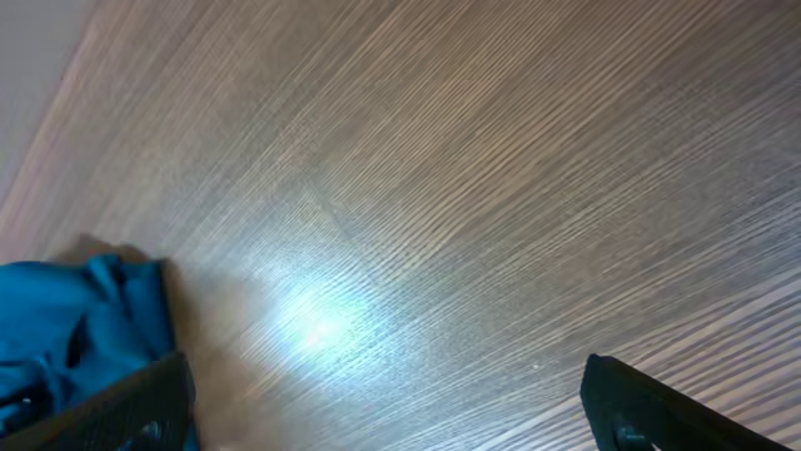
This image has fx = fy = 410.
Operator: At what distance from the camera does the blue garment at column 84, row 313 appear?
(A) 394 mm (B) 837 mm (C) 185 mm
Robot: A
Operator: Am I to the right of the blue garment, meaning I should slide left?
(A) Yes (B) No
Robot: A
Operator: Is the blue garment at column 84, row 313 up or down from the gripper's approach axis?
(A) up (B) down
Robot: B
